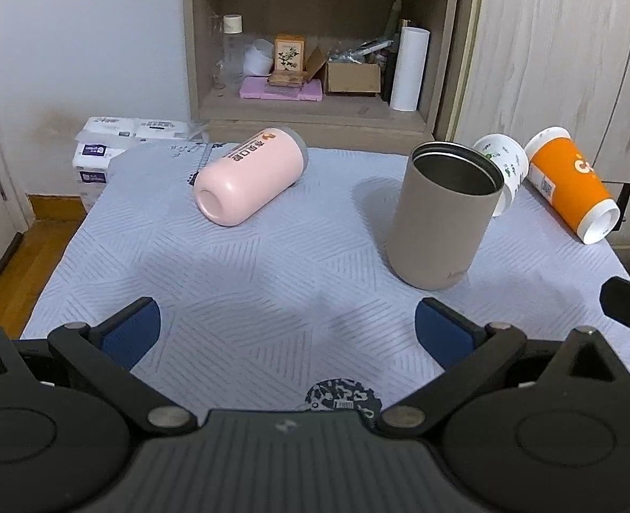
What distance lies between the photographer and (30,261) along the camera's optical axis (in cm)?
118.6

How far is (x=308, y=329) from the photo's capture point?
28.7 centimetres

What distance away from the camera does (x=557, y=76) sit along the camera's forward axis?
59.8 cm

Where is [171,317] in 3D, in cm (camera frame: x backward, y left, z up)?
(-28.1, 10.5, -4.7)

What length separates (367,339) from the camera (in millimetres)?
286

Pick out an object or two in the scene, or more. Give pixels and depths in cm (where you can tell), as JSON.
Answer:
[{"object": "orange paper cup", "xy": [568, 191], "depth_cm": 38.6}, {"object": "pink cup", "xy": [249, 184], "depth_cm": 33.9}, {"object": "light patterned table cover", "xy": [257, 284], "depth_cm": 31.5}, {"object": "white floral paper cup", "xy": [503, 169]}, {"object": "beige metal tumbler", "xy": [445, 217], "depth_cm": 26.8}]

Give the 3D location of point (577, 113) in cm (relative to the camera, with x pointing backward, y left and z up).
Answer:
(-64.7, -54.5, 26.8)

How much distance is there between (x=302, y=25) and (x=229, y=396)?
87.5 cm

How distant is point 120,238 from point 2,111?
120.2 cm

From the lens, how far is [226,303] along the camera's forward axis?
0.973 feet

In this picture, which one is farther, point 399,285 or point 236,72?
point 236,72

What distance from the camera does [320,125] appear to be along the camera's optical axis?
2.368ft

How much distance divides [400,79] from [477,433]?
801 mm

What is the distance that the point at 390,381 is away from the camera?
26.1 cm

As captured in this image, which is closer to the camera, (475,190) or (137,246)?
(475,190)

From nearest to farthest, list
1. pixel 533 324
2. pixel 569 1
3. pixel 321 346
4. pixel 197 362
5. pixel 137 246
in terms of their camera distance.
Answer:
1. pixel 197 362
2. pixel 321 346
3. pixel 533 324
4. pixel 137 246
5. pixel 569 1

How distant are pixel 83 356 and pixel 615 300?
19.8 centimetres

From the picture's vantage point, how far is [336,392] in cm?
25.3
